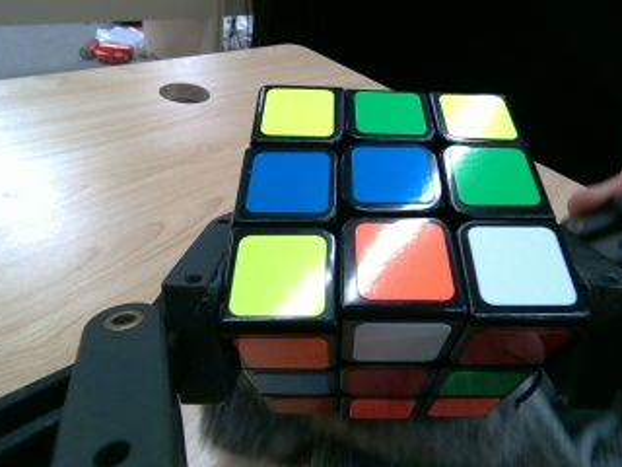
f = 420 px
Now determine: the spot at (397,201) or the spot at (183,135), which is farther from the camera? the spot at (183,135)
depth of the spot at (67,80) 414 mm
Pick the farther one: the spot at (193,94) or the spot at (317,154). the spot at (193,94)
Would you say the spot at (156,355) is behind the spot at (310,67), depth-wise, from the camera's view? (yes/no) no
